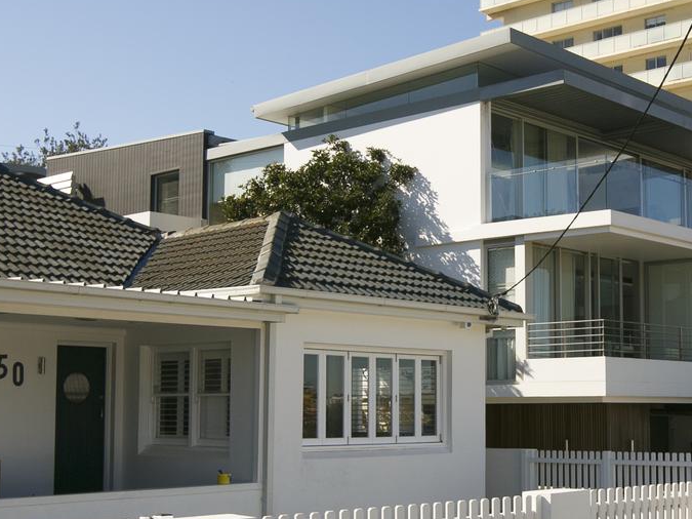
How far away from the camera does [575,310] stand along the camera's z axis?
22.4m

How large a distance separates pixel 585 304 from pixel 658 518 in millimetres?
12008

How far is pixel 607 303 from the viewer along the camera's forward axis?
23514 millimetres

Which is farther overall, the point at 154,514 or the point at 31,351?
the point at 31,351

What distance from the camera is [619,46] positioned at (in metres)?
64.2

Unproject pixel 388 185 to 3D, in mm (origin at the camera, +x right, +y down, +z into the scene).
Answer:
(835, -1486, 23114)

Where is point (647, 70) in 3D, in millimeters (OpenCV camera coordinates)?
(16270, -10217, 63383)

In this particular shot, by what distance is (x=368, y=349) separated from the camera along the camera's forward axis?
47.7 feet

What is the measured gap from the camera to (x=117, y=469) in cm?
1551

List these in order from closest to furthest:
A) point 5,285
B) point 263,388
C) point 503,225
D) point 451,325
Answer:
point 5,285 < point 263,388 < point 451,325 < point 503,225

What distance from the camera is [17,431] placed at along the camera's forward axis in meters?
14.5

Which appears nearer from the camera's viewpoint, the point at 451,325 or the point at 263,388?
the point at 263,388

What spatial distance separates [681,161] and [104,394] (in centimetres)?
1682

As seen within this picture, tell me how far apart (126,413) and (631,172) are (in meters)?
10.6

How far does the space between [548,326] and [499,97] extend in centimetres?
437

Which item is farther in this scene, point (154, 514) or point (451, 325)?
point (451, 325)

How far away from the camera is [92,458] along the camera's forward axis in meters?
15.3

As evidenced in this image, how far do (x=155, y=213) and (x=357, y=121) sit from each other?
5.42 metres

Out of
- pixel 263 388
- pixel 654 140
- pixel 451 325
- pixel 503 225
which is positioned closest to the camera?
pixel 263 388

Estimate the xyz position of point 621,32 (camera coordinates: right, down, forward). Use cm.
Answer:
(1529, -1261, 6512)

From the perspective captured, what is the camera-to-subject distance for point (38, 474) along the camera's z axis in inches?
578

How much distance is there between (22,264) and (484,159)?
10.2 meters

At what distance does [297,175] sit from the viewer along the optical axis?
23.6m
